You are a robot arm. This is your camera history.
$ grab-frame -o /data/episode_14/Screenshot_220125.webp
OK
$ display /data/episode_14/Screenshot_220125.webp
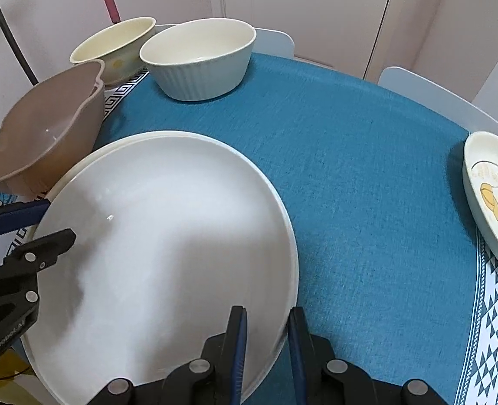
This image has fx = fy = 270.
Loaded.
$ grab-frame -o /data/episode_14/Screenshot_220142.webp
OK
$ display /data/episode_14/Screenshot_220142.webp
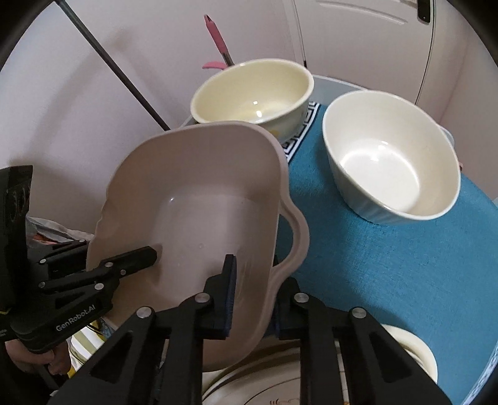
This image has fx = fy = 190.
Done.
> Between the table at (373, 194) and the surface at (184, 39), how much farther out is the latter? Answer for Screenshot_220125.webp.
approx. 6 cm
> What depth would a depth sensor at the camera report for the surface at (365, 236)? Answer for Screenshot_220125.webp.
approx. 18 cm
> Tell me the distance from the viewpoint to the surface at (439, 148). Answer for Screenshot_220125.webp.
approx. 22 cm
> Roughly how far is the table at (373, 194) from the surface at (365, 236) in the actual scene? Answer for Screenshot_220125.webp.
approx. 4 cm
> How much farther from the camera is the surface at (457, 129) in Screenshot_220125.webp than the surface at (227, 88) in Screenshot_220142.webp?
7 cm
